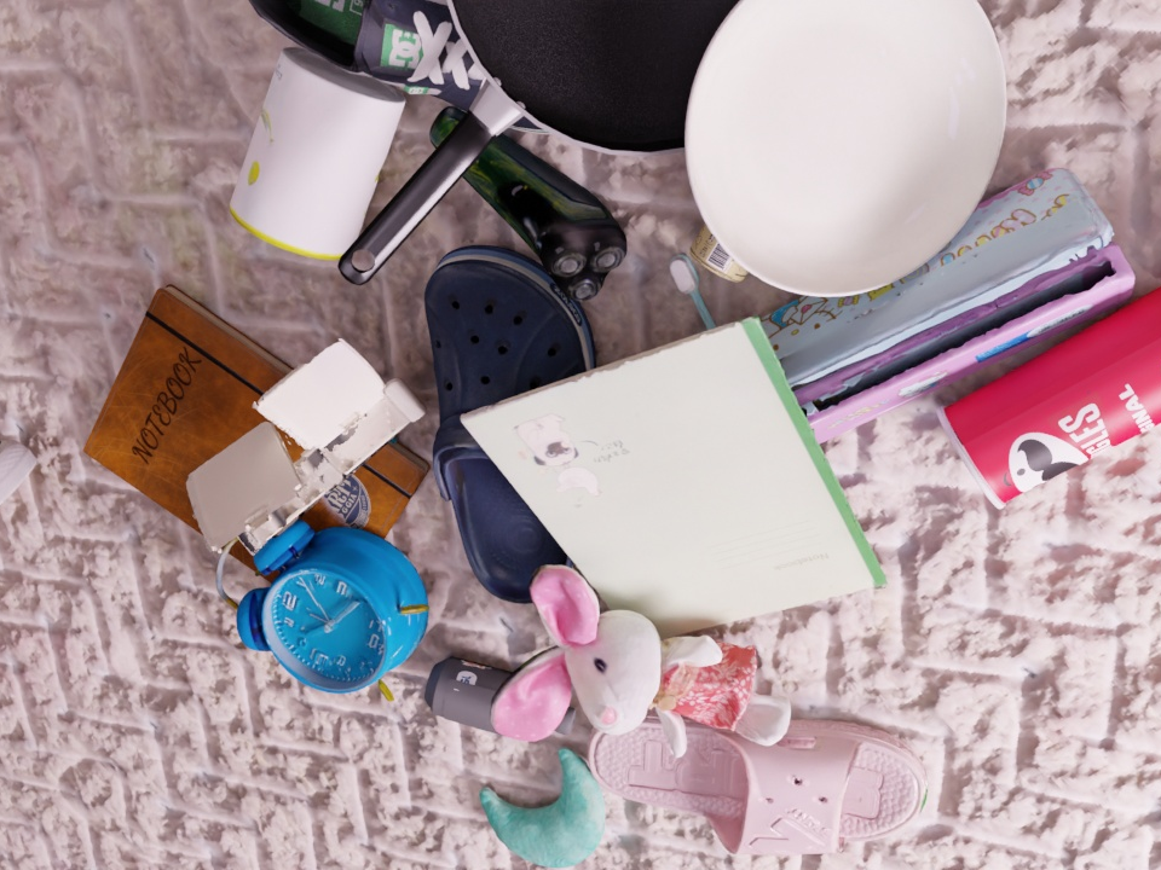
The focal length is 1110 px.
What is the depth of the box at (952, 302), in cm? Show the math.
Edges: (787, 377), (1112, 226)
Real span across the view ≈ 20.7 cm
Apparent span = √((1112 - 787)² + (377 - 226)²) = 358 px
Depth = focal length × real span / apparent span = 1110 × 20.7 / 358 = 64.2 cm
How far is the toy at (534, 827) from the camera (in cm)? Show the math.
Edges: (499, 839), (601, 789)
Real span across the view ≈ 8.8 cm
Apparent span = √((601 - 499)² + (839 - 789)²) = 114 px
Depth = focal length × real span / apparent span = 1110 × 8.8 / 114 = 85.7 cm
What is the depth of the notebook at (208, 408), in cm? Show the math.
Edges: (125, 355), (385, 536)
Real span across the view ≈ 23.5 cm
Apparent span = √((385 - 125)² + (536 - 355)²) = 317 px
Depth = focal length × real span / apparent span = 1110 × 23.5 / 317 = 82.3 cm
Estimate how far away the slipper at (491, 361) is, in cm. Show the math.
Edges: (504, 248), (520, 602)
Real span across the view ≈ 23.2 cm
Apparent span = √((520 - 504)² + (602 - 248)²) = 354 px
Depth = focal length × real span / apparent span = 1110 × 23.2 / 354 = 72.7 cm
